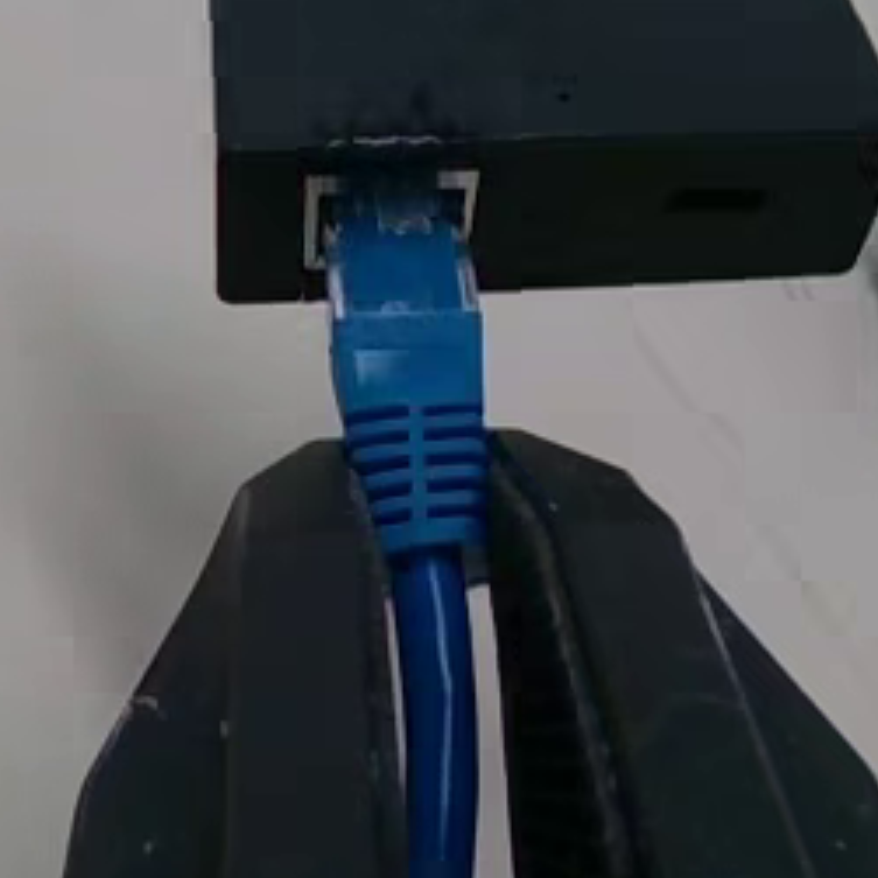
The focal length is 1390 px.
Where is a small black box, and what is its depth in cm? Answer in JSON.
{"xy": [589, 22], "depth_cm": 11.4}
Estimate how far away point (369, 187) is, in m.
0.109
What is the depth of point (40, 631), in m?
0.162
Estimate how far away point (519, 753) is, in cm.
8.0
